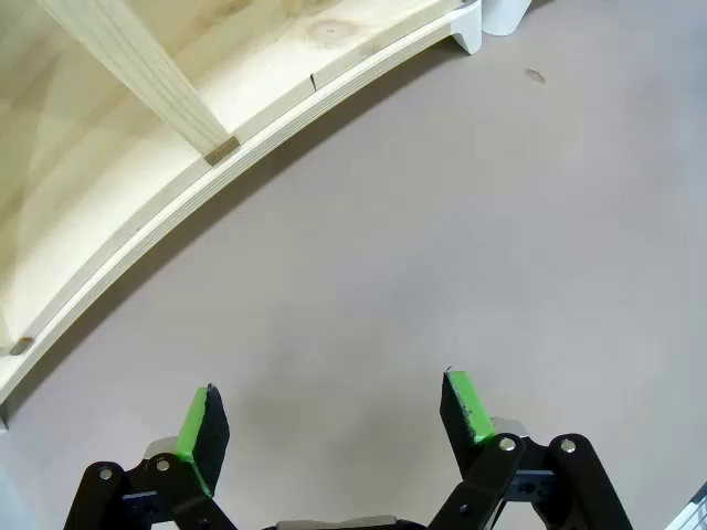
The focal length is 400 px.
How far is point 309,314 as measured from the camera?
9.69 inches

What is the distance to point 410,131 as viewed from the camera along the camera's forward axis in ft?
0.836

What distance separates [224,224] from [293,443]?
0.492ft

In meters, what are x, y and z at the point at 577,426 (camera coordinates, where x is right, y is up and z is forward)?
(0.148, -0.103, 0.222)

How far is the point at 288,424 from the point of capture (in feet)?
0.784

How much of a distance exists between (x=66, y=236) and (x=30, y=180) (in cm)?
6.4

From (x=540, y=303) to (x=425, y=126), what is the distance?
138mm

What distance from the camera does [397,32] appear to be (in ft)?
0.653

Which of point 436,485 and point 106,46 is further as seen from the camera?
point 436,485

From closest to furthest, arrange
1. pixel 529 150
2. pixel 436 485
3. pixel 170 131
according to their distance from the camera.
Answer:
pixel 170 131
pixel 436 485
pixel 529 150

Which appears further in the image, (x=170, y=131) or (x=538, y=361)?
(x=538, y=361)

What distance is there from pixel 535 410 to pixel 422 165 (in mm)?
174

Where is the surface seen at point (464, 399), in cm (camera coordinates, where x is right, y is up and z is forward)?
(3.5, -4.0, 11.8)

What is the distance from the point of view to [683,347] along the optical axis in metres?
0.219

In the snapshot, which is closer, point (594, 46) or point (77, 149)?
point (77, 149)

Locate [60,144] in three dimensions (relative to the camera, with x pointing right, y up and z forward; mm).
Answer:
(-192, 83, 204)

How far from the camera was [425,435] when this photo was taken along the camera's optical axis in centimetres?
23.1

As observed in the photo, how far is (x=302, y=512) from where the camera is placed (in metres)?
0.231

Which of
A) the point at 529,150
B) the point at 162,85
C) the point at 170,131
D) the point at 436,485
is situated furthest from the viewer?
the point at 529,150

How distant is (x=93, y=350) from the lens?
257 mm

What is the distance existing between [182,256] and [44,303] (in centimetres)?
10.1

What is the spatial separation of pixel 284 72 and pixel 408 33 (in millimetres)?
76

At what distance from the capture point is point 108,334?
0.843 ft
